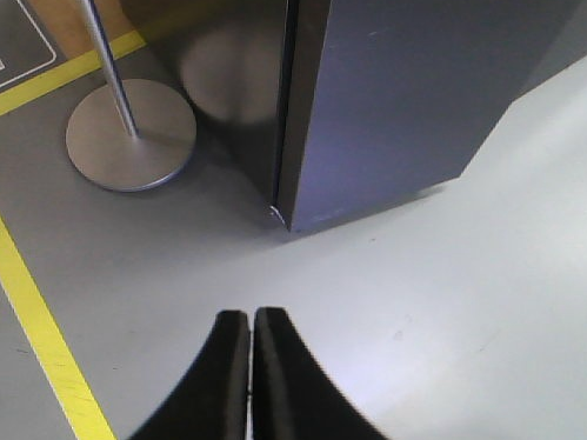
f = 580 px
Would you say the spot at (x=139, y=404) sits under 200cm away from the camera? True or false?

true

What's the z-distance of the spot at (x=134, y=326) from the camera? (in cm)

The spot at (x=134, y=326) sits about 109.6cm away.

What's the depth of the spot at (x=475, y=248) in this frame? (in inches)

Depth: 46.9in.

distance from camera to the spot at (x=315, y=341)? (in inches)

The spot at (x=315, y=341) sits about 43.5in away.

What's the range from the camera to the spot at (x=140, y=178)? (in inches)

Around 47.0in.

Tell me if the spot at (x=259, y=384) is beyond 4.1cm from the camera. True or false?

true

